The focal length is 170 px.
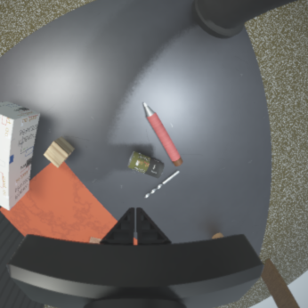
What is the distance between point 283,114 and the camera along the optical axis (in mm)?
942

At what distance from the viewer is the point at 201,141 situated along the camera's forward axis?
27.2 cm

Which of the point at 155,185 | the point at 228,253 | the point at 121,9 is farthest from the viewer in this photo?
the point at 155,185

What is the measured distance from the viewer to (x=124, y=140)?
25.6 cm

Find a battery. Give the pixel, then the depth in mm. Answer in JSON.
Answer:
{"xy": [146, 165], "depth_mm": 246}

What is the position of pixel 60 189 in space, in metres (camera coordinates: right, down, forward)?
(-0.168, 0.065, 0.271)

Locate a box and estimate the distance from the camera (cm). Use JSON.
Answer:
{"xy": [5, 150], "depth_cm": 16.6}

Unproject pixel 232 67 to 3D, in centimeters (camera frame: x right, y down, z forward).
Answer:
(13.3, -13.9, 23.6)

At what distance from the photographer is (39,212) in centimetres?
28.4

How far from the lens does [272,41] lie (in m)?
0.771

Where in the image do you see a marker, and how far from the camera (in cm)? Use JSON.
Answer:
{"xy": [163, 136], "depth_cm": 24.6}

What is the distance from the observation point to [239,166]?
29.7cm

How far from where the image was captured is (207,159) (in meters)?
0.283

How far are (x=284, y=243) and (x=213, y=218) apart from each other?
7.096ft

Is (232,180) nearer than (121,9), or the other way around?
(121,9)

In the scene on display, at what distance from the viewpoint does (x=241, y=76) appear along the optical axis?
24.2 centimetres

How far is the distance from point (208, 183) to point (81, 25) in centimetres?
33.8

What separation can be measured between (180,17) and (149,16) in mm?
47

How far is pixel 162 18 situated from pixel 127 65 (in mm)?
95

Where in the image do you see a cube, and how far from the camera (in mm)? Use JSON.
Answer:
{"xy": [59, 151], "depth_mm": 220}
